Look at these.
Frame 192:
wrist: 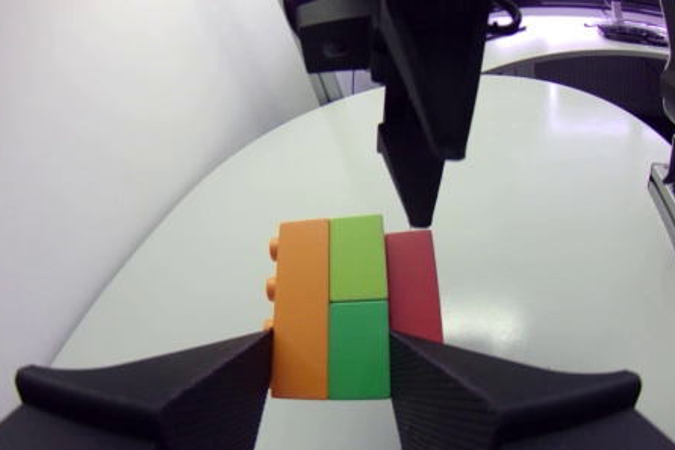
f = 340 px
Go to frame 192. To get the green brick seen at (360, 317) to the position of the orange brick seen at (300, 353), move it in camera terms 0.02 m to the left, 0.01 m down and 0.00 m back.
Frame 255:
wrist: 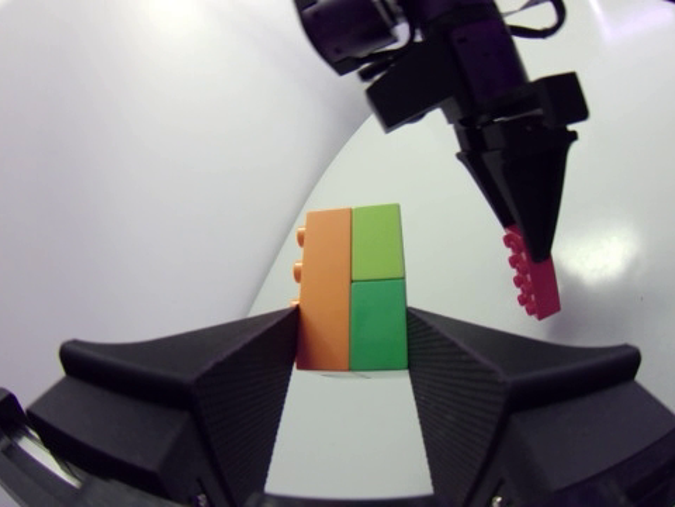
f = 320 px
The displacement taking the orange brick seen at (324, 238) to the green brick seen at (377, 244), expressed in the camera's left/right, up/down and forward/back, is 0.02 m to the right, 0.00 m down and 0.00 m back.
